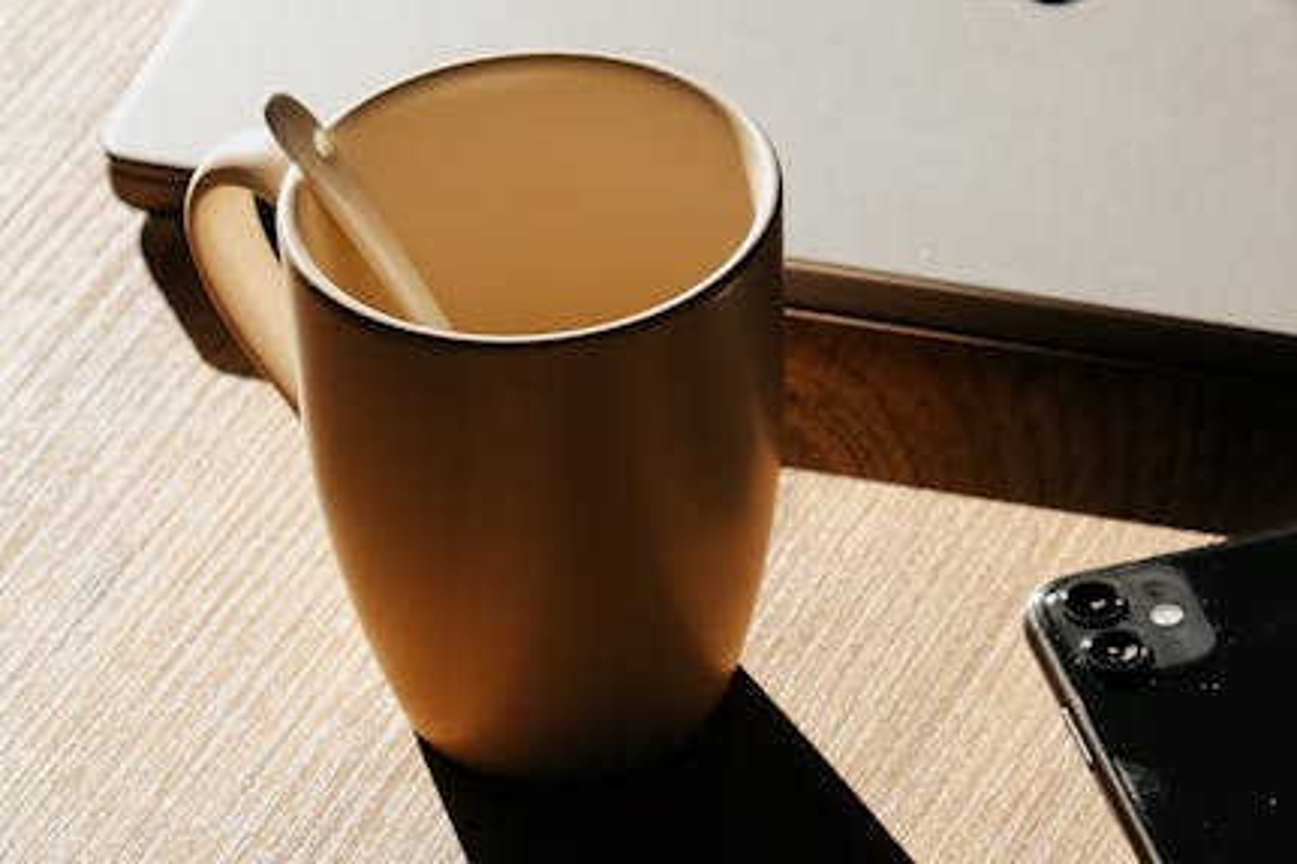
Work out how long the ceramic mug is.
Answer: 0.12 metres
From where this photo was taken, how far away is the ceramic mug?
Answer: 0.92 metres
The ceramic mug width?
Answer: 0.08 metres
